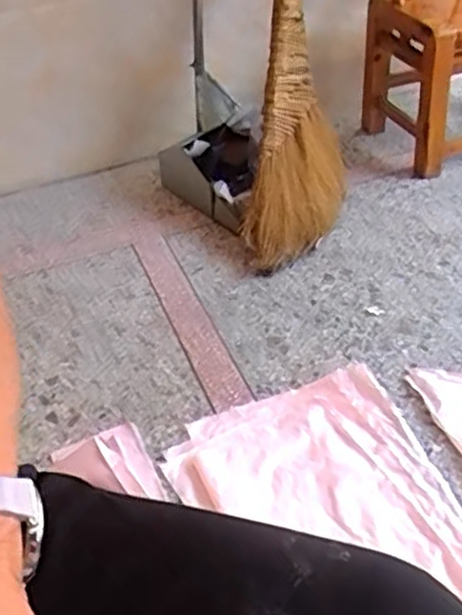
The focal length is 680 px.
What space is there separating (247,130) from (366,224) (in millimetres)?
311

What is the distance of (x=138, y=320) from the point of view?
1.183m

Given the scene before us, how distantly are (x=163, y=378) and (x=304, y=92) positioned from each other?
0.627 meters

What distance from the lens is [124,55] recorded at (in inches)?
55.28

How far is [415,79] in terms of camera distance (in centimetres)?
138.9

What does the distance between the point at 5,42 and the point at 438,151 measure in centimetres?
94.4

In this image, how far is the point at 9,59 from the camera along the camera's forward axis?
141.0cm

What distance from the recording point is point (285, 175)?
1.259 metres

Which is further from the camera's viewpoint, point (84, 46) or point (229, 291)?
point (84, 46)

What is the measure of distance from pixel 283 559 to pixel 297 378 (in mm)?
710

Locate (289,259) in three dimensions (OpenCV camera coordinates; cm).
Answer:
(10.8, -9.0, 125.0)

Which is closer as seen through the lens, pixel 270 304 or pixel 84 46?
pixel 270 304

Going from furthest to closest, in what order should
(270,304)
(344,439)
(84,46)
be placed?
(84,46), (270,304), (344,439)

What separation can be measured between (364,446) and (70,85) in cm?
99.5

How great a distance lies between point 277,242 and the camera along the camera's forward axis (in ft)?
4.098

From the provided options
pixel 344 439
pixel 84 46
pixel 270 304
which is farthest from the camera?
pixel 84 46

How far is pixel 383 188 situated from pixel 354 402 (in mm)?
594

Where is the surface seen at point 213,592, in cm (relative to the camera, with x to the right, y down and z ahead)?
(-0.8, 13.9, 34.0)

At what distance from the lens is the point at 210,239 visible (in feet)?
4.417

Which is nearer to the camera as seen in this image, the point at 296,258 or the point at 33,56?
the point at 296,258

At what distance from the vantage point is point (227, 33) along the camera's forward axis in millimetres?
1375

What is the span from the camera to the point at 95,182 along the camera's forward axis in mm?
1522

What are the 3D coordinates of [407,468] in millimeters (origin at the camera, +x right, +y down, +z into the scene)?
(234, 214, 915)
